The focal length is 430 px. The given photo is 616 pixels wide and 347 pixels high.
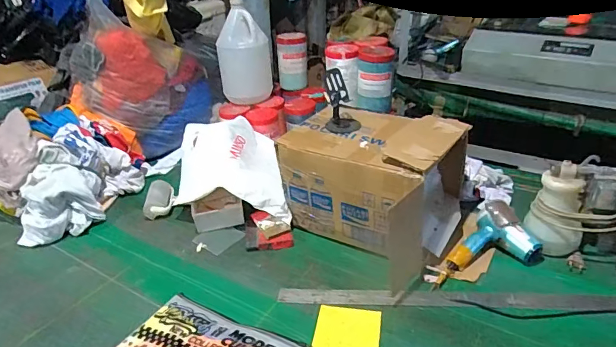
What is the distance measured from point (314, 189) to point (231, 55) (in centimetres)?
58.2

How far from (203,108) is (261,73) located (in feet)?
0.861

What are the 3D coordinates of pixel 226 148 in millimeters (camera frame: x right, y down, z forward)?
(-206, -63, 1084)

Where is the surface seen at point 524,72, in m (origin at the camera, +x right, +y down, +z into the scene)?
(0.892, -0.415, 1.756)

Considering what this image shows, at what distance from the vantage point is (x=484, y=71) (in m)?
1.830

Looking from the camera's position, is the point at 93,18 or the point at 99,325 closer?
the point at 99,325

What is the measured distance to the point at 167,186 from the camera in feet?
3.901

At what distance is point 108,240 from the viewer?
1.060 m

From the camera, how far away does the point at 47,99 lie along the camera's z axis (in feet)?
4.889

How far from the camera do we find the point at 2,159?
109.4cm

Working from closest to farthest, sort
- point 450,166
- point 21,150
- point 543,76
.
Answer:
point 450,166 < point 21,150 < point 543,76

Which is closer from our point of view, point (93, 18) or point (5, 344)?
point (5, 344)

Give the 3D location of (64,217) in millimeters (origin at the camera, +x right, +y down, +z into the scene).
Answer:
(-606, 110, 1062)

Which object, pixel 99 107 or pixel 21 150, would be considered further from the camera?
pixel 99 107

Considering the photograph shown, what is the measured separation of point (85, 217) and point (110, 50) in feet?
1.587

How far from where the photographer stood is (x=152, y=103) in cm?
130.8

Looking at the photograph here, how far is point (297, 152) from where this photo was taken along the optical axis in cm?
92.5

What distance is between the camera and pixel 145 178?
51.35 inches

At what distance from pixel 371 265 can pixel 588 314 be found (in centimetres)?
40.1

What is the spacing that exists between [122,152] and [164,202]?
241 millimetres

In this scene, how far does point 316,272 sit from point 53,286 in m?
0.582

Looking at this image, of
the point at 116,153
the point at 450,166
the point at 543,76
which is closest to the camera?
the point at 450,166

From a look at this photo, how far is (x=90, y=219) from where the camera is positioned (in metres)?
1.098
